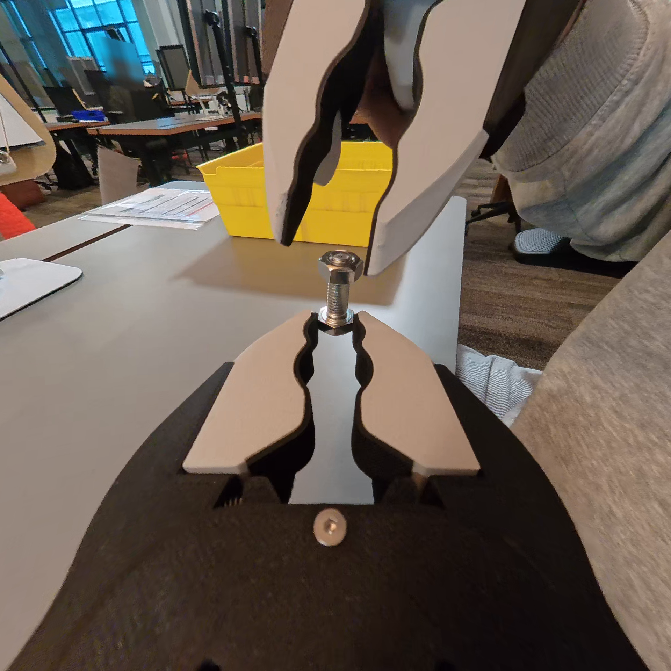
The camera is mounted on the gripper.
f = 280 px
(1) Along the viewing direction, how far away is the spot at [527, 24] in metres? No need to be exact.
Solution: I'd estimate 0.08 m.
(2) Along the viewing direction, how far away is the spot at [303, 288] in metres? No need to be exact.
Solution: I'd estimate 0.34 m.
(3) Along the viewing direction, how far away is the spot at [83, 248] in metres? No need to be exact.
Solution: I'd estimate 0.46 m.
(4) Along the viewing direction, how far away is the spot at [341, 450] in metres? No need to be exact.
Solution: I'd estimate 0.19 m.
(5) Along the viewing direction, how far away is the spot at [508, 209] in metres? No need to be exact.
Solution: I'd estimate 2.06 m.
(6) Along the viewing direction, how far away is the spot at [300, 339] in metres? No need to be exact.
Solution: I'd estimate 0.11 m.
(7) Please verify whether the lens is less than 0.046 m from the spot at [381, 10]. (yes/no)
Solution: No.
